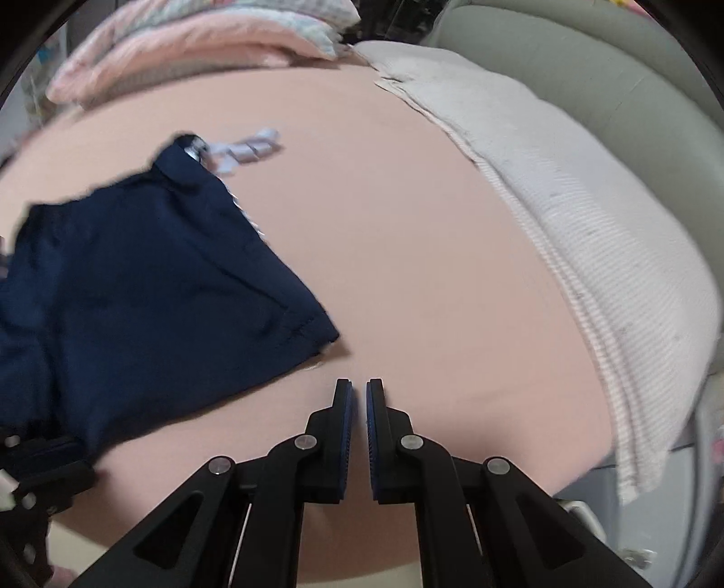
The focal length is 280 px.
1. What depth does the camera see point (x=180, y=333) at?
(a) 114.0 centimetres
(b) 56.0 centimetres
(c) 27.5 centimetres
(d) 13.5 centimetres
d
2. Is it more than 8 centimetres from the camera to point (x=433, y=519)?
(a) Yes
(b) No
b
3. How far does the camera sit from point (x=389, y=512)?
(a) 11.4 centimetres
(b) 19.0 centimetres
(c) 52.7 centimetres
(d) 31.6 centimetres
a
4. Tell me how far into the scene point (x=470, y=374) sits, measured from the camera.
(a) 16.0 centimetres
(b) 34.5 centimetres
a
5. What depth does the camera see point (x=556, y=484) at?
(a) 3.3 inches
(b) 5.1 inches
b
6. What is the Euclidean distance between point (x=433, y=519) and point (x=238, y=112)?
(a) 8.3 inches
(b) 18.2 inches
b
